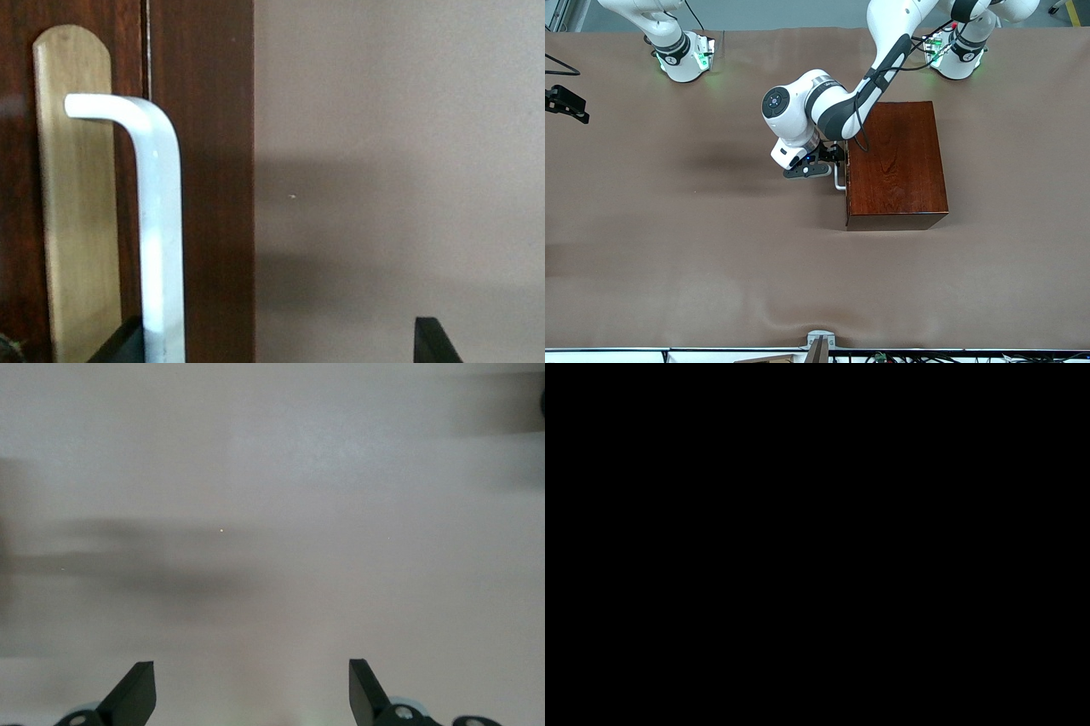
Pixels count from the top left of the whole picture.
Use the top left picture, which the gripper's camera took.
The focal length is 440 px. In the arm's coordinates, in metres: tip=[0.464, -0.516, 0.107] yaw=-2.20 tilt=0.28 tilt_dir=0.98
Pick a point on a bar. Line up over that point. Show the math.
Bar: at (159, 261)
Going straight down, the gripper lands at: (349, 253)
Offset right in the image: about -0.028 m
Offset up in the image: about 0.038 m
Image right, in the arm's axes = (cos(yaw), sin(yaw)) = (cos(-2.20), sin(-2.20)) = (-0.589, -0.808)
Image up, in the arm's axes = (-sin(yaw), cos(yaw)) = (0.808, -0.589)
Move = offset right * image right + offset up * image up = -0.028 * (-0.589, -0.808) + 0.038 * (0.808, -0.589) = (0.047, 0.000) m
Goal = tip + move = (0.464, -0.516) + (0.047, 0.000) = (0.511, -0.516) m
Length of the move = sqrt(0.047^2 + 0.000^2) = 0.047 m
Lined up to begin with (within 0.02 m)? 0.047 >= 0.02, so no
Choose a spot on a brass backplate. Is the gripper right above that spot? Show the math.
Brass backplate: at (76, 214)
Going straight down, the gripper lands at: (349, 253)
Offset right in the image: about -0.058 m
Offset up in the image: about 0.052 m
Image right, in the arm's axes = (cos(yaw), sin(yaw)) = (cos(-2.20), sin(-2.20)) = (-0.589, -0.808)
Image up, in the arm's axes = (-sin(yaw), cos(yaw)) = (0.808, -0.589)
Move = offset right * image right + offset up * image up = -0.058 * (-0.589, -0.808) + 0.052 * (0.808, -0.589) = (0.076, 0.016) m
Goal = tip + move = (0.464, -0.516) + (0.076, 0.016) = (0.540, -0.500) m
Length of the move = sqrt(0.076^2 + 0.016^2) = 0.078 m
Lined up (within 0.02 m)? 0.078 >= 0.02, so no
